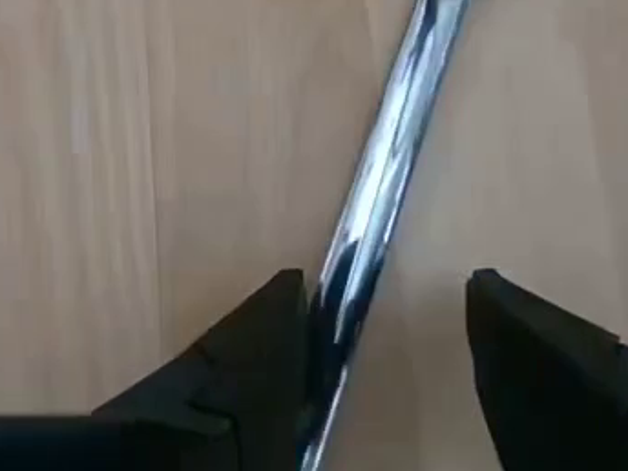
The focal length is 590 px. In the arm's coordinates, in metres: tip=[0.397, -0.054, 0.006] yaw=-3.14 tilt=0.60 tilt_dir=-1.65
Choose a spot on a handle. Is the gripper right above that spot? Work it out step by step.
Handle: at (362, 227)
Where the gripper would land: (378, 297)
Offset right in the image ≈ -0.003 m
Offset up in the image ≈ 0.014 m
Image right, in the arm's axes = (cos(yaw), sin(yaw)) = (cos(-3.14), sin(-3.14)) = (-1.000, -0.002)
Image up, in the arm's axes = (-sin(yaw), cos(yaw)) = (0.002, -1.000)
Move = offset right × image right + offset up × image up = -0.003 × (-1.000, -0.002) + 0.014 × (0.002, -1.000) = (0.003, -0.014) m
New position = tip + move = (0.397, -0.054) + (0.003, -0.014) = (0.400, -0.068) m
Length of the move = √(0.003² + (-0.014)²) = 0.014 m
Lined up (within 0.02 m)? 0.014 < 0.02, so yes
